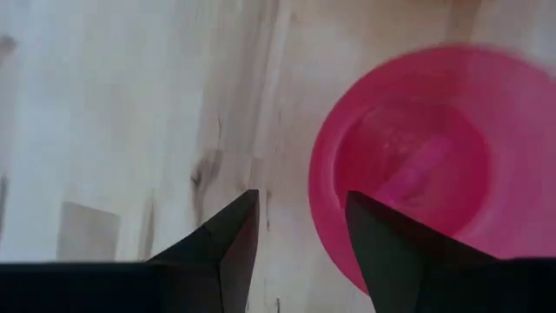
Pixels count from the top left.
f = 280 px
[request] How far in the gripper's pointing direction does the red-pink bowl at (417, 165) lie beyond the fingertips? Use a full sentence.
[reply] The axial distance from the jaws to the red-pink bowl at (417, 165) is 45mm.
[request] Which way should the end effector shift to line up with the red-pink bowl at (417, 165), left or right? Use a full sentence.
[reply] Compared with the jaws, the red-pink bowl at (417, 165) is off to the right.
